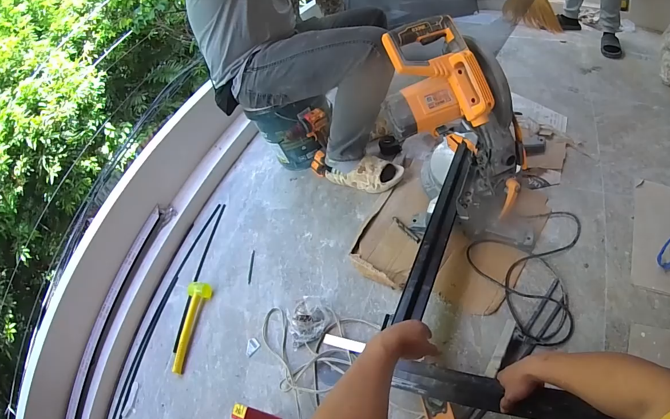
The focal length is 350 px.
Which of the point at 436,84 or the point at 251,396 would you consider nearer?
the point at 436,84

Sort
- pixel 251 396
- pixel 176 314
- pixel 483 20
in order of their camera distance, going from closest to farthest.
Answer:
pixel 251 396
pixel 176 314
pixel 483 20

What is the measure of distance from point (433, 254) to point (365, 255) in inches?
9.12

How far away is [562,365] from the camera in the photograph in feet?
1.177

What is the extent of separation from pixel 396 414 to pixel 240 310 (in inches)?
21.64

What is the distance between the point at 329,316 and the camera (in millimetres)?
834

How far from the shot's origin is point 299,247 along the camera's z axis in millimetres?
1067

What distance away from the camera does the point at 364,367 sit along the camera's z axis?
0.428m

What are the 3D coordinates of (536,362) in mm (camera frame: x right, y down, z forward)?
(283, 224, 412)

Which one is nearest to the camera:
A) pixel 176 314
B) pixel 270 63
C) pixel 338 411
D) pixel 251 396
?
pixel 338 411

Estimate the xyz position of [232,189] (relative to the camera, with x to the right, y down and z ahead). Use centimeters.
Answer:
(-42.5, -8.7, 141.1)

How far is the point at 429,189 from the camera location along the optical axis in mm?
958

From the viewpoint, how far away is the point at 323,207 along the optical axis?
1.142m

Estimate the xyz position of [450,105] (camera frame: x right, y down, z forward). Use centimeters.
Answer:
(23.0, -22.1, 68.4)

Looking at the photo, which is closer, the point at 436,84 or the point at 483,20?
the point at 436,84

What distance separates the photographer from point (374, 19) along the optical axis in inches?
43.88

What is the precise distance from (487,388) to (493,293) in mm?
281

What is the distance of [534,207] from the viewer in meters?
0.834

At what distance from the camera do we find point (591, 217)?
0.756 metres

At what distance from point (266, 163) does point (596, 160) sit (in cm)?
122.2

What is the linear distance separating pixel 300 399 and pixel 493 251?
60.2 cm

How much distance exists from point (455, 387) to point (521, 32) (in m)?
1.805

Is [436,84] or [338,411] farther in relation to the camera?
[436,84]
